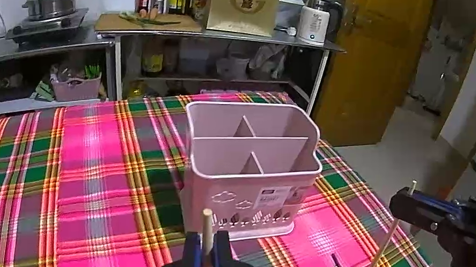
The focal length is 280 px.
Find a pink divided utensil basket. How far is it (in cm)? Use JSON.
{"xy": [253, 165], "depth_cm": 30.9}
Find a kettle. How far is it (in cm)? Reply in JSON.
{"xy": [314, 31], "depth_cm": 115.1}
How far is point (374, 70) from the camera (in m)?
1.48
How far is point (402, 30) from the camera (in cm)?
132.6
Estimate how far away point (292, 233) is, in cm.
35.9
